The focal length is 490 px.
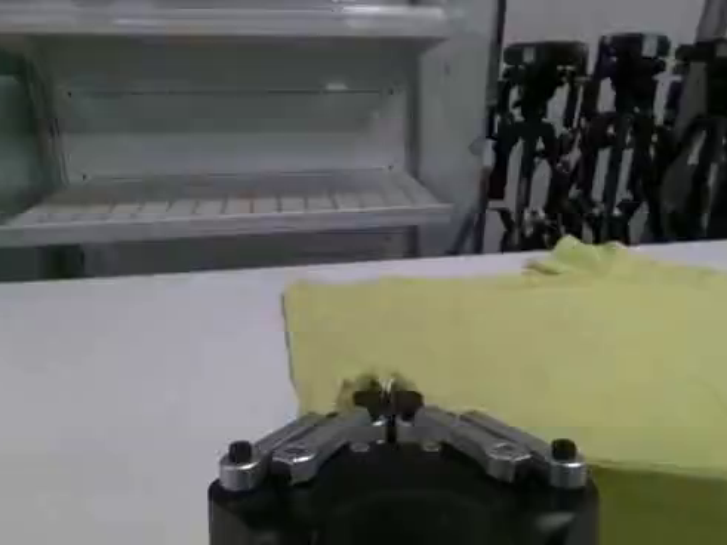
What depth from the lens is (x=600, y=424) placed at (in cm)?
30.9

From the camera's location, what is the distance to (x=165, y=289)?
49.9 cm

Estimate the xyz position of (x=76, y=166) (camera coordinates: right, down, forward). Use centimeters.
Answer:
(-71.6, -26.4, 120.3)

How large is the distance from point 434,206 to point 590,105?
1.573 feet

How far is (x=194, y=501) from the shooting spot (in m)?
0.251

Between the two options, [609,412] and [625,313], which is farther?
[625,313]

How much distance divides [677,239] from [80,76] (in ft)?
5.305

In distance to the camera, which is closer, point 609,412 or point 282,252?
point 609,412

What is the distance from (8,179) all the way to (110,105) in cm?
29.2

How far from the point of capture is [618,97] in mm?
1228

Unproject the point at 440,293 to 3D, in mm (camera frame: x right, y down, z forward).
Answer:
(77, 22, 492)

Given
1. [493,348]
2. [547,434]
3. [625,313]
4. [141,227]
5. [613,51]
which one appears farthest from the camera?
[613,51]

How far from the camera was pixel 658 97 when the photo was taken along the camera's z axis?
144.9cm

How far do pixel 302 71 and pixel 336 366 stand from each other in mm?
1046

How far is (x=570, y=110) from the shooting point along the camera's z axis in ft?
3.383

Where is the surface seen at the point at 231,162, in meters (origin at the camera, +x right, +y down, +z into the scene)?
(-0.345, -0.289, 1.278)

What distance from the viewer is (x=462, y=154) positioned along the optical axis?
1004 mm

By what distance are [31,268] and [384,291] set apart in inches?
39.58

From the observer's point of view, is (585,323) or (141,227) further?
(141,227)

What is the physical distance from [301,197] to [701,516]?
3.145ft

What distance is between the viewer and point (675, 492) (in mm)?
257

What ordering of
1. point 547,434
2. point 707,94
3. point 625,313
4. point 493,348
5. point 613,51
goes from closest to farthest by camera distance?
point 547,434 < point 493,348 < point 625,313 < point 613,51 < point 707,94

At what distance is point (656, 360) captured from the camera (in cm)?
38.0
